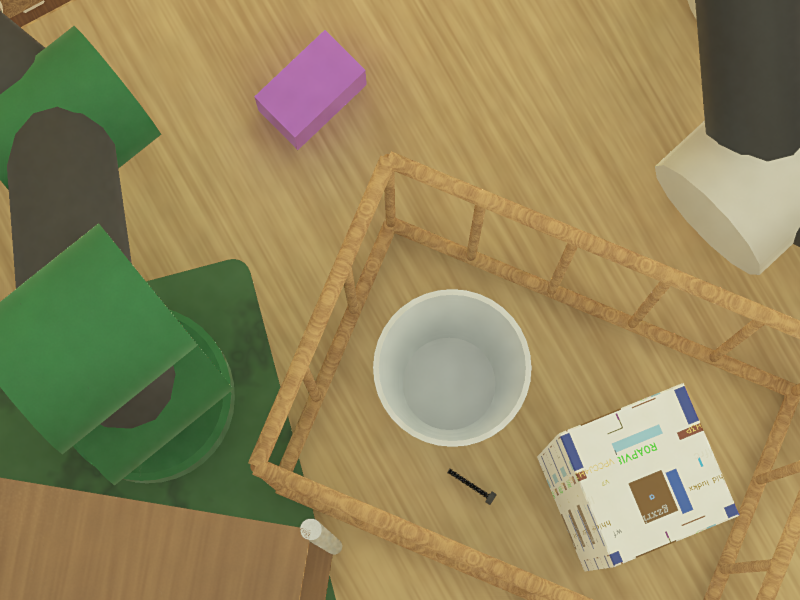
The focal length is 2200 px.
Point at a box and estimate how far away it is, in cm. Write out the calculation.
Position in the image: (636, 480)
Edges: (608, 413), (663, 546)
Span in the image = sqrt((663 - 608)**2 + (546 - 413)**2) = 144 px
Actual span ~ 7.1 cm
Distance from the camera = focal length * actual span / span in the image = 2200 * 7.1 / 144 = 108.5 cm
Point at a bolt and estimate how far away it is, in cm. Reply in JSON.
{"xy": [474, 487], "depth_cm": 127.2}
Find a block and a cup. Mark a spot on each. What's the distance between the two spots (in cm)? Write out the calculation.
Block: pixel (311, 89), depth ~ 127.4 cm
Cup: pixel (452, 367), depth ~ 128.2 cm
Difference in the image plane ~ 18.1 cm
Depth difference = 128.2 - 127.4 = 0.8 cm
Distance = sqrt(difference in the image plane**2 + depth difference**2) = sqrt(18.1**2 + 0.8**2) = 18.1 cm
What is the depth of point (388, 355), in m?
1.218
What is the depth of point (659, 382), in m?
1.287
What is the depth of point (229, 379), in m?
1.254
